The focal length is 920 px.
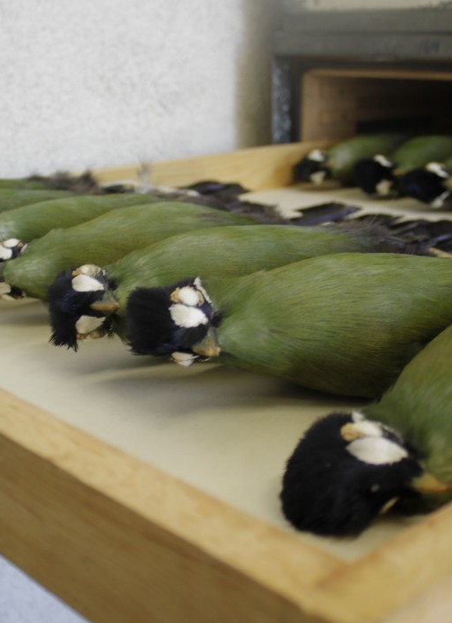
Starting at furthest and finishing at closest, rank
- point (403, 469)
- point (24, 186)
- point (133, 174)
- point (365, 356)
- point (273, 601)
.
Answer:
point (133, 174) > point (24, 186) > point (365, 356) > point (403, 469) > point (273, 601)

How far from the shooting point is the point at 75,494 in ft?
1.53

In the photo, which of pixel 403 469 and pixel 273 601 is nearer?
pixel 273 601

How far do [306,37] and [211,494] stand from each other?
127cm

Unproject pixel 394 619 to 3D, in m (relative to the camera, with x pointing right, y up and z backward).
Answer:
(0.06, -0.11, -0.33)

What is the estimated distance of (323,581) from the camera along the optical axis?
1.17 ft

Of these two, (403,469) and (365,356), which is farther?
(365,356)

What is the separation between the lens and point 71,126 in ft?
4.75

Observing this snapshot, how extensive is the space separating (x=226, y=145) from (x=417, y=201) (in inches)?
18.0

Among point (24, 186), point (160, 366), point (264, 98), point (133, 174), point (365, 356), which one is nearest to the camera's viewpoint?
point (365, 356)

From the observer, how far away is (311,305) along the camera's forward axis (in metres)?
0.57

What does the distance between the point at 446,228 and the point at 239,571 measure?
631 millimetres

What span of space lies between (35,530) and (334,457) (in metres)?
0.18

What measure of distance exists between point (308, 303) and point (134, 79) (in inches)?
41.4

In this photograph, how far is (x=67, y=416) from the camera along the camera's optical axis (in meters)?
0.61

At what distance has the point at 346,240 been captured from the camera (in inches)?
28.7

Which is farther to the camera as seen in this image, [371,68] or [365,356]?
[371,68]

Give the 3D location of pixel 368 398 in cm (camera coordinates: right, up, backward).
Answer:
(9, -6, -60)

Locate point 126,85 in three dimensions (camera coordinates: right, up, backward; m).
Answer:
(-0.16, 0.37, -1.52)

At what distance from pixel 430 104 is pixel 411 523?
4.93 ft

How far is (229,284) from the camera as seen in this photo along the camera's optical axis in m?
0.59

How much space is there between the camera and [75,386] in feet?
2.16

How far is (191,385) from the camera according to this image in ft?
2.14
